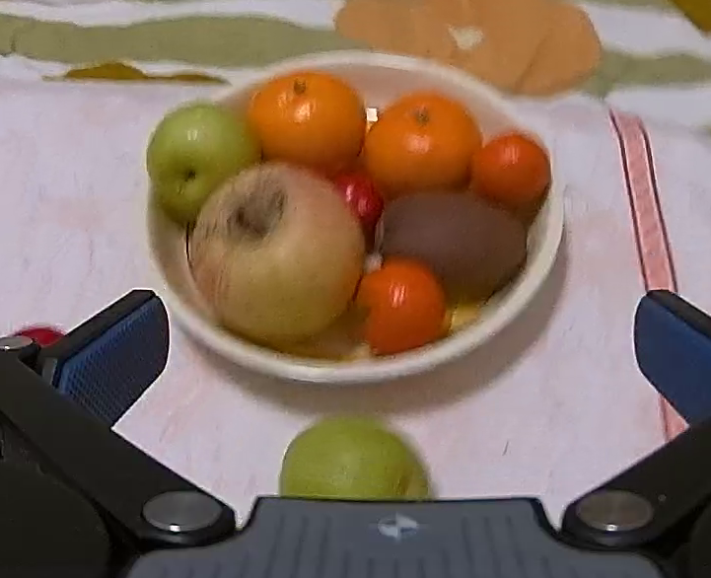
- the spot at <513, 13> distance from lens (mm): 732
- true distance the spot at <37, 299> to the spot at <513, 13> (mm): 588
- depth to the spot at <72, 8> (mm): 806
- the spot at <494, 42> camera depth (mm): 713
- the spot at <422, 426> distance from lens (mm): 307
